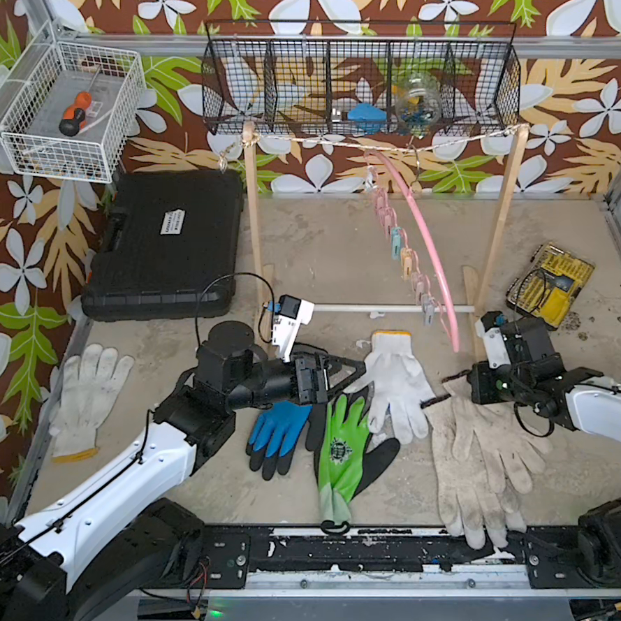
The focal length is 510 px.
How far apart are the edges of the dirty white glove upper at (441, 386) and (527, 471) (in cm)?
18.9
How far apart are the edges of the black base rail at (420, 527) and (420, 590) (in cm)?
8.2
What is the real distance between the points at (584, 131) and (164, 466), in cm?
104.9
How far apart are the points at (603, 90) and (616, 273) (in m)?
0.389
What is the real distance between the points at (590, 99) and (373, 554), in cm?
94.8
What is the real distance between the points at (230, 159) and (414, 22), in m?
0.515
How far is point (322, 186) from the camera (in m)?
1.262
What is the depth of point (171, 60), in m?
0.989
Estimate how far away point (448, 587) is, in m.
0.748
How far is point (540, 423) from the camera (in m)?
0.889
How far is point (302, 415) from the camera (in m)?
0.855
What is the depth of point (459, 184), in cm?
125.0
